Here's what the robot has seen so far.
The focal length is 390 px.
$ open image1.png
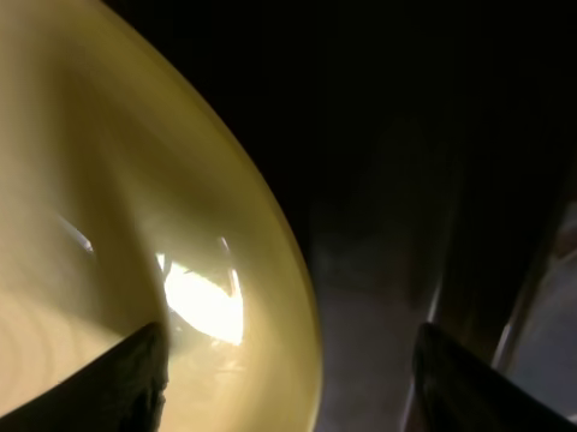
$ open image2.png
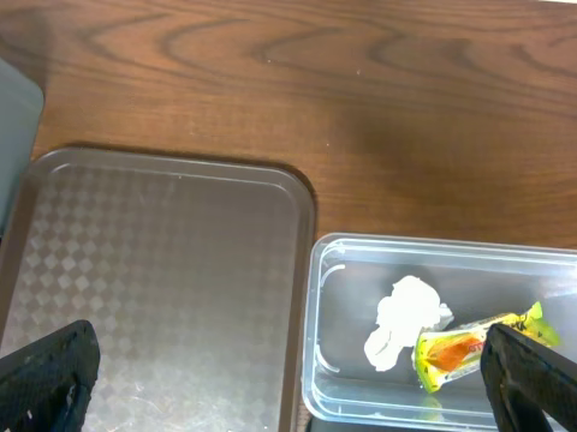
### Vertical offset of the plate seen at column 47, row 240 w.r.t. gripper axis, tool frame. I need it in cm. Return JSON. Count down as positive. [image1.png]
{"down_cm": -3.2}

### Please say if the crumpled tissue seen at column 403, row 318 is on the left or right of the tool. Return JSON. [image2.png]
{"answer": "right"}

